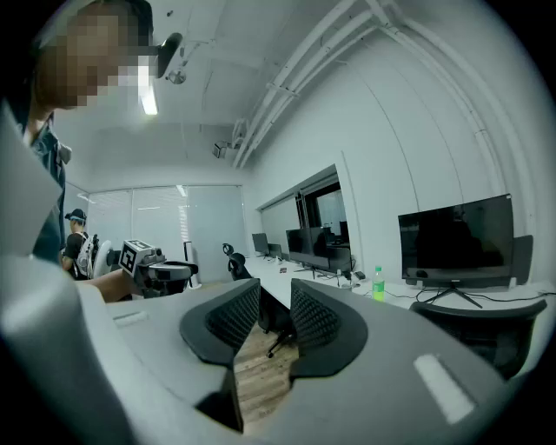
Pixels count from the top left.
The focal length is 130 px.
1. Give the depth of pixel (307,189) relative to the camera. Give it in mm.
I'd estimate 1701 millimetres.
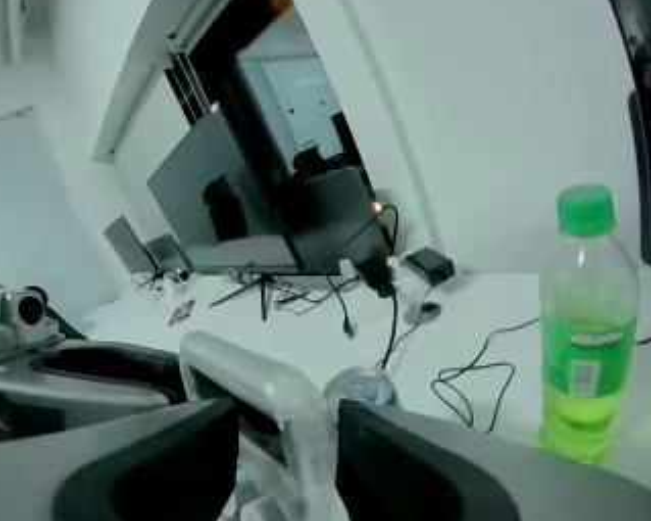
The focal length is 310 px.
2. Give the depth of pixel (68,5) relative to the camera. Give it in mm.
I'd estimate 1081 millimetres.
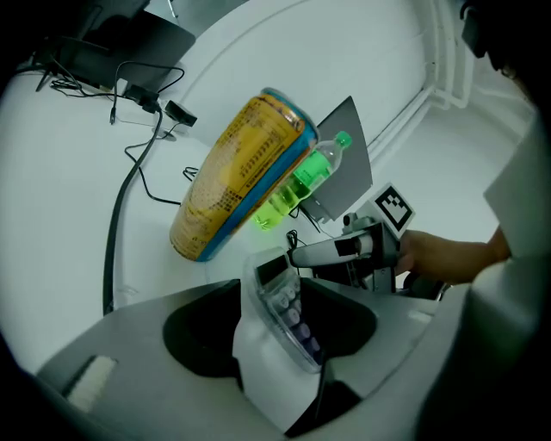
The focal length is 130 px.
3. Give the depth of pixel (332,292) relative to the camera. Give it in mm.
I'd estimate 61 millimetres.
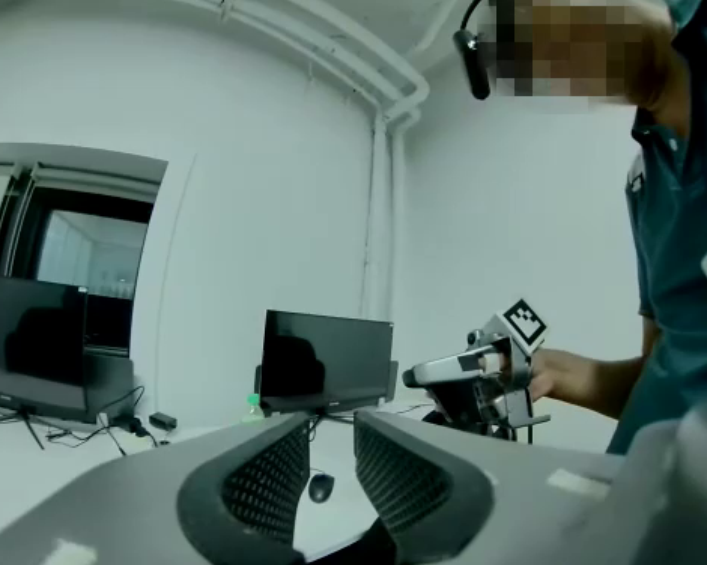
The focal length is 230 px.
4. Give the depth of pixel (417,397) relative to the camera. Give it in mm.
I'd estimate 1187 millimetres.
